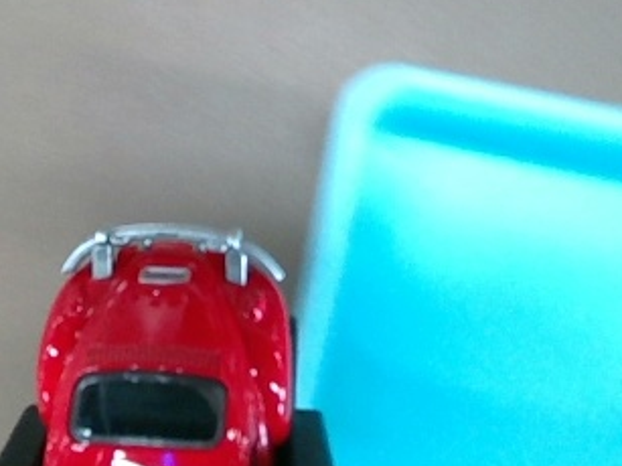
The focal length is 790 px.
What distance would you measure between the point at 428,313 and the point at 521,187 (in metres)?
0.057

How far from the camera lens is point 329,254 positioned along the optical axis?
0.299 meters

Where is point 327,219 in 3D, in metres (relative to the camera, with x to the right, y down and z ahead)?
(0.005, -0.005, 0.298)

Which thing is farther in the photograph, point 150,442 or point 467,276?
point 467,276

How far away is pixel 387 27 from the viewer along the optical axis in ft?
0.944

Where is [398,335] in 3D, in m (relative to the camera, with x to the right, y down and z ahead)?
(0.032, 0.038, 0.302)

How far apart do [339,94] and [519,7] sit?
0.072m

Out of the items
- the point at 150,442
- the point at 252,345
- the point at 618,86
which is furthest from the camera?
the point at 618,86

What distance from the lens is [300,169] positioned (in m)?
0.295

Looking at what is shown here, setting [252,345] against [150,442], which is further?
[252,345]

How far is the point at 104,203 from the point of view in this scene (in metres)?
0.300

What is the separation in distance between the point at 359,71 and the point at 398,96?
0.017 meters

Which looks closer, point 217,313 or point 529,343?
point 217,313

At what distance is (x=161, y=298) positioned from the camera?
0.447 ft

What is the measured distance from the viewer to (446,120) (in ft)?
0.955

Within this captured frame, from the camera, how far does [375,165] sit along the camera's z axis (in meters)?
0.294

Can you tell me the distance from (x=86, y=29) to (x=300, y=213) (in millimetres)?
109

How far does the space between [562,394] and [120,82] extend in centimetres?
20.2

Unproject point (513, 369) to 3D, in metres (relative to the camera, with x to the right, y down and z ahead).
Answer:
(0.074, 0.050, 0.303)

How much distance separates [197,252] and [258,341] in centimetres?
2.1

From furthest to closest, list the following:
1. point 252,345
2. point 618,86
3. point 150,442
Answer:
point 618,86, point 252,345, point 150,442

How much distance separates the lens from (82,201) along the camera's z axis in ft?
0.984

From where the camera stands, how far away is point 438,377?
30.4 cm
